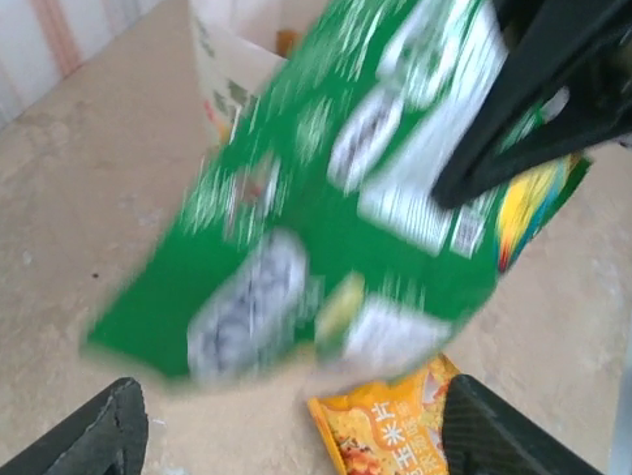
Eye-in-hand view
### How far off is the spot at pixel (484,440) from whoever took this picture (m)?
0.077 m

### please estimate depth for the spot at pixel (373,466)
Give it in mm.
388 mm

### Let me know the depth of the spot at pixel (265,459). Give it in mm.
405 mm

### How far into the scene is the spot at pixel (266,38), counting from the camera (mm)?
449 mm

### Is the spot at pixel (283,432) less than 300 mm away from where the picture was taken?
no

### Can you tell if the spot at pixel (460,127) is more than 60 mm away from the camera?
yes

